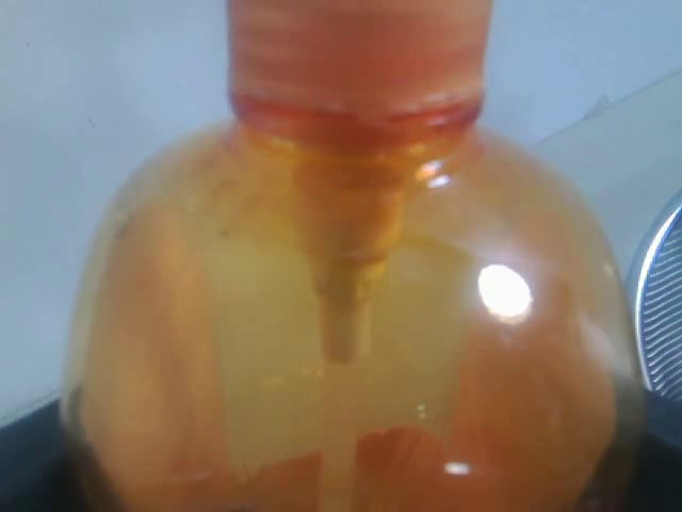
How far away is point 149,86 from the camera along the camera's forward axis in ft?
1.080

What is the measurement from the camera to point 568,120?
1.293ft

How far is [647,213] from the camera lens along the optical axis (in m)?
0.314

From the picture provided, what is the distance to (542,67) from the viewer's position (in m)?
0.367

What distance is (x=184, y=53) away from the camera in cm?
32.4

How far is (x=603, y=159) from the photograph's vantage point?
36.7 cm

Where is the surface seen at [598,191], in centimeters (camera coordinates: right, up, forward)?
(16.9, 2.7, 34.6)

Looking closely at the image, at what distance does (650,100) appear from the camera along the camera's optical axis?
1.278 ft

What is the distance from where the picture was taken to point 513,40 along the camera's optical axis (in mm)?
353

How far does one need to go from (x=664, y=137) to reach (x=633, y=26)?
7.8cm

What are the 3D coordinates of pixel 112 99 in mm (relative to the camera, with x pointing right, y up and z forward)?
(-140, 82, 327)

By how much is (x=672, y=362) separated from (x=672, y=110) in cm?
20.5

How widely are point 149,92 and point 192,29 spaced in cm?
4.8

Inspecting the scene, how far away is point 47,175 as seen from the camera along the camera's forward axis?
1.108ft

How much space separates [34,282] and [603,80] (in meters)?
0.428

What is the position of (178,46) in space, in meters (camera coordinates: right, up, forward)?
(-0.097, 0.113, 0.321)

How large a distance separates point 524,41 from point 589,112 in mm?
83
